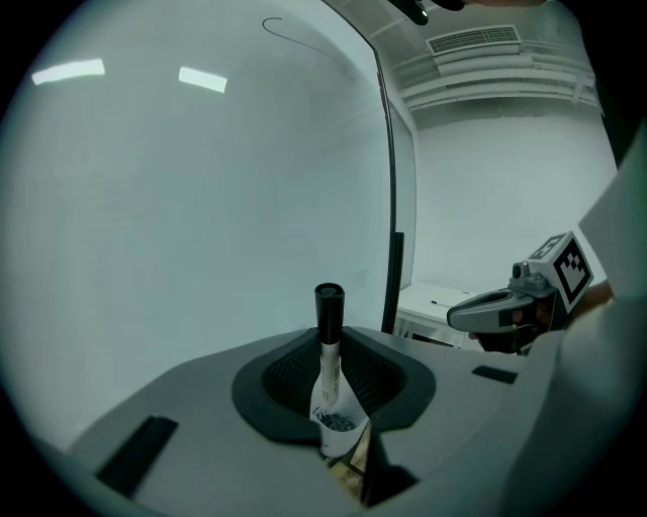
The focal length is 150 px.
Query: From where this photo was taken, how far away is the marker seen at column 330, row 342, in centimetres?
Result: 9.5 cm.
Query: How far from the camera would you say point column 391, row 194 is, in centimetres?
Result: 25.6 cm.
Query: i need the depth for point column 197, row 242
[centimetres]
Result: 7.5 cm.
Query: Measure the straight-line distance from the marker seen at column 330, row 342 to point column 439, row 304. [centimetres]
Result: 113.1 cm.
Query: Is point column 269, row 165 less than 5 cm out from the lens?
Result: No.
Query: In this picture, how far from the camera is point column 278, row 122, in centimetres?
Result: 9.9 cm.
